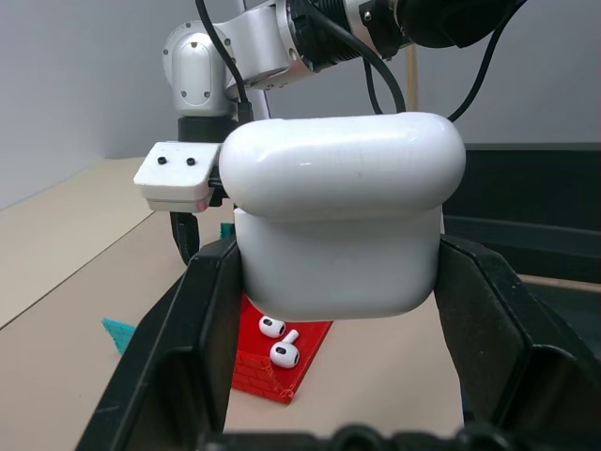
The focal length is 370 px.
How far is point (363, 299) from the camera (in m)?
0.09
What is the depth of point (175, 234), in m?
0.30
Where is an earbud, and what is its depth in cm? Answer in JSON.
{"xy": [285, 354], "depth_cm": 22.6}
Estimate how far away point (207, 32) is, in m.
0.27
